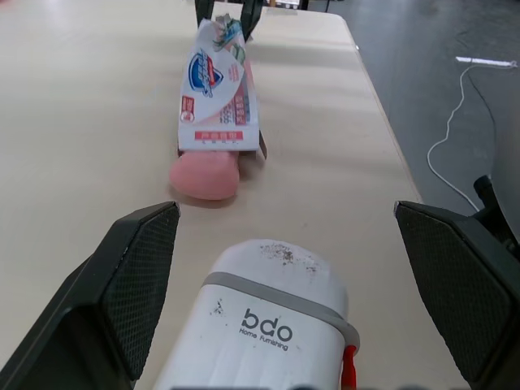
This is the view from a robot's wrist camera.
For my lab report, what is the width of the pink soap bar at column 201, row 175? ~0.049 m
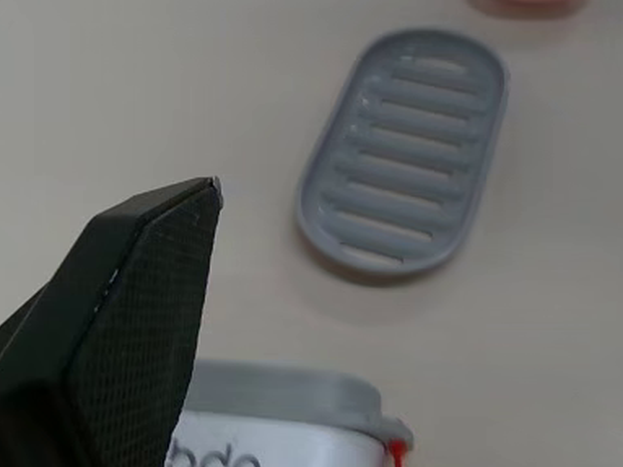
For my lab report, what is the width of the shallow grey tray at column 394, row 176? ~0.061 m
